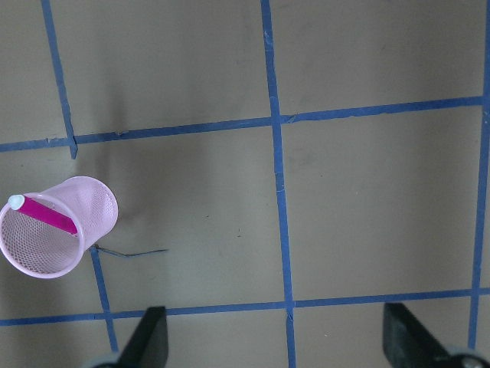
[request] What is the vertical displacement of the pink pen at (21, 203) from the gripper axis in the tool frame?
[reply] Up 0.021 m.
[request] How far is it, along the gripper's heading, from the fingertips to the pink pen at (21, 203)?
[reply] Around 0.169 m.
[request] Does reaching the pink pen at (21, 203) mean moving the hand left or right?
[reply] Left.
